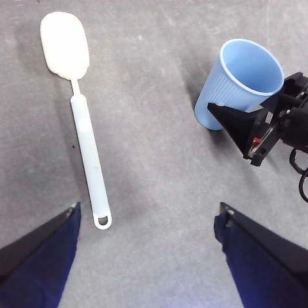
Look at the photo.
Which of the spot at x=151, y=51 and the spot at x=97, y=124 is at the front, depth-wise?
The spot at x=97, y=124 is in front.
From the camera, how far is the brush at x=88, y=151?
Roughly 34 cm from the viewpoint.
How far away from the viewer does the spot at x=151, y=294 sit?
Approximately 31 cm.
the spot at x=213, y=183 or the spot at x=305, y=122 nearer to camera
Pretty sure it's the spot at x=305, y=122.
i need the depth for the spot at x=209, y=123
42 cm or so.
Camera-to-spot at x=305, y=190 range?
44 cm, roughly.
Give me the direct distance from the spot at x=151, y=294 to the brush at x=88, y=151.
17 cm
